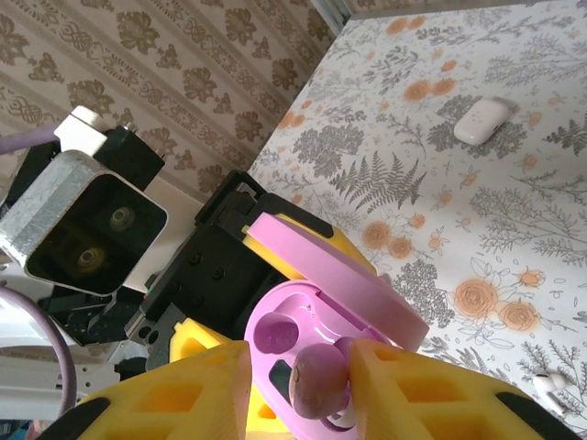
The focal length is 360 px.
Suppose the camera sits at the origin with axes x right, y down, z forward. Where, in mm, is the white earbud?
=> (216, 143, 298)
